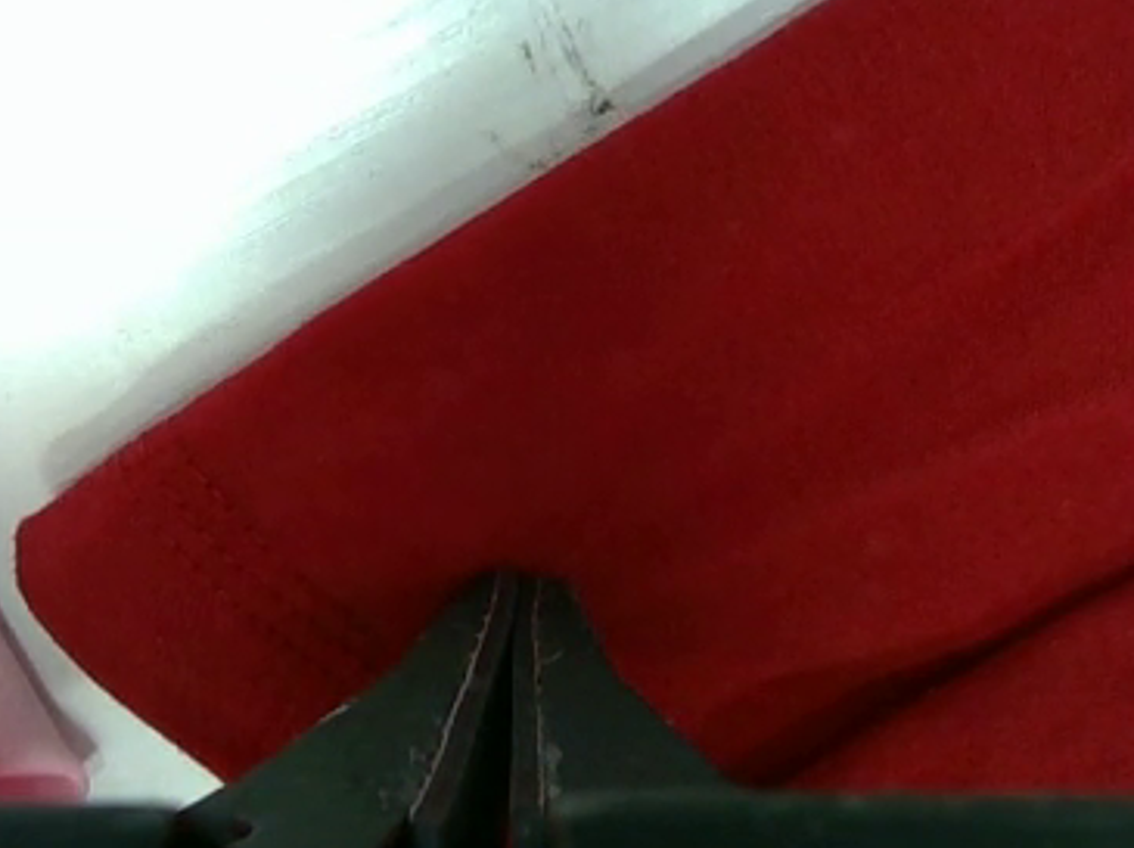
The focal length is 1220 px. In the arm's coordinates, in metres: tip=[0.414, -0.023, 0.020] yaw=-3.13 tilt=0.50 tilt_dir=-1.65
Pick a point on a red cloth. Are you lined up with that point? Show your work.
Red cloth: pixel (1033, 386)
Going straight down, the gripper lands at: (517, 598)
Offset right in the image ≈ 0.058 m
Offset up in the image ≈ 0.028 m
Image right, in the arm's axes = (cos(yaw), sin(yaw)) = (cos(-3.13), sin(-3.13)) = (-1.000, -0.012)
Image up, in the arm's axes = (-sin(yaw), cos(yaw)) = (0.012, -1.000)
Move = offset right × image right + offset up × image up = 0.058 × (-1.000, -0.012) + 0.028 × (0.012, -1.000) = (-0.058, -0.029) m
Target = tip + move = (0.414, -0.023) + (-0.058, -0.029) = (0.356, -0.052) m
Length of the move = √((-0.058)² + (-0.029)²) = 0.065 m
Lined up (within 0.02 m)? 0.065 ≥ 0.02, so no
